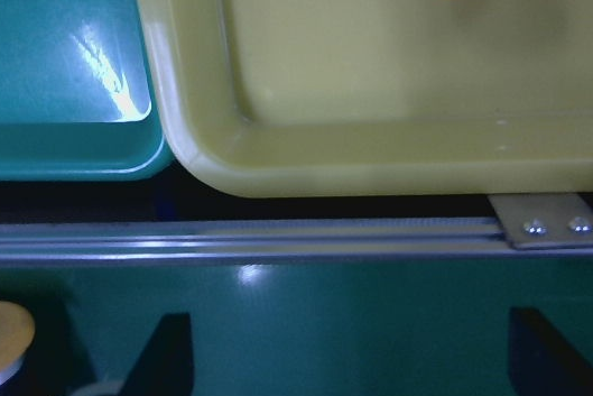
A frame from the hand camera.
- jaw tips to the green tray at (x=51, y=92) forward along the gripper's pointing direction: 9.6 cm
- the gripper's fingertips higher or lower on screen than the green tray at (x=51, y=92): lower
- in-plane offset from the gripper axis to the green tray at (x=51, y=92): 13.5 cm to the left and 6.8 cm up
